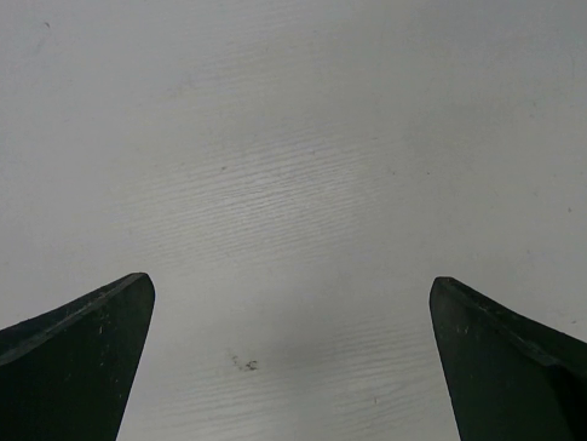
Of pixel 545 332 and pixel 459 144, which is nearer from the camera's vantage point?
pixel 545 332

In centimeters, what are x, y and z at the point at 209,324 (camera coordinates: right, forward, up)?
(-5.4, 30.8, -6.7)

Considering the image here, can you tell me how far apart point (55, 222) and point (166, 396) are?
0.448 ft

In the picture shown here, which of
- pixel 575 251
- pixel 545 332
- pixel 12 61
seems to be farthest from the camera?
pixel 12 61

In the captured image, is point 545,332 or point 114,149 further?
point 114,149

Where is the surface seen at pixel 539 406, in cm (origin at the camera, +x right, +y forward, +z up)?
(4.2, 7.8, -3.2)

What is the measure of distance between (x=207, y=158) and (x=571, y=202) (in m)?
0.24

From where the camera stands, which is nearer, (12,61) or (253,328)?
(253,328)

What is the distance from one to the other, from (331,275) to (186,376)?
4.48 inches

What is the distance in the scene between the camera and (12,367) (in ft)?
0.27

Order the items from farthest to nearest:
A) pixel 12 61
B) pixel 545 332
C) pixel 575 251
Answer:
pixel 12 61 → pixel 575 251 → pixel 545 332

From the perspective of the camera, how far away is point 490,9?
31.5cm

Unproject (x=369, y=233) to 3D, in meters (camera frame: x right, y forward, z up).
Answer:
(0.050, 0.308, -0.008)

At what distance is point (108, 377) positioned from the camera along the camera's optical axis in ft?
0.39

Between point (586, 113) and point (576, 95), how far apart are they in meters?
0.01

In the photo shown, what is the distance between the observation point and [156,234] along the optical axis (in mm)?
314

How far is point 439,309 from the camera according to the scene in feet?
0.46

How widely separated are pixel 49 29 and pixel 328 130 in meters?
0.20

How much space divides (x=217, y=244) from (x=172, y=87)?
109mm

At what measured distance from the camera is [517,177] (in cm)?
30.6

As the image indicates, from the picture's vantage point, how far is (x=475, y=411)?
0.11 metres

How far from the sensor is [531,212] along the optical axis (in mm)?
304

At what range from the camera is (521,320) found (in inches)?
4.00
